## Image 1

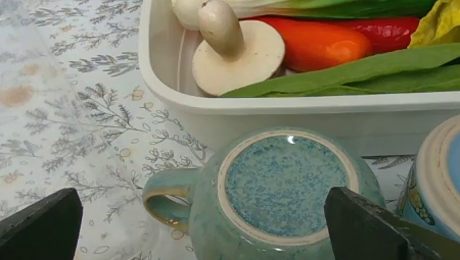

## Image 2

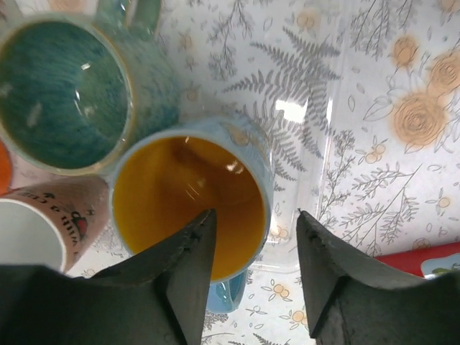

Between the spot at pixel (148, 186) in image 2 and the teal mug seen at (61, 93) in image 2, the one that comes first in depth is the spot at pixel (148, 186) in image 2.
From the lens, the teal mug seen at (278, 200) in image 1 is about 8.8 inches away.
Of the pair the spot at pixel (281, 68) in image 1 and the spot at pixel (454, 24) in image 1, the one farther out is the spot at pixel (281, 68) in image 1.
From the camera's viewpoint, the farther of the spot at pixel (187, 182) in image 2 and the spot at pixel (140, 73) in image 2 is the spot at pixel (187, 182) in image 2.
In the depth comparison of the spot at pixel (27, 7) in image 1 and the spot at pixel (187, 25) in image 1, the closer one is the spot at pixel (187, 25) in image 1.
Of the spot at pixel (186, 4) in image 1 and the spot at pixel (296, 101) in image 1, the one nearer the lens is the spot at pixel (296, 101) in image 1.
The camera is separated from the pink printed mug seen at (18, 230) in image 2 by 8.6 inches.
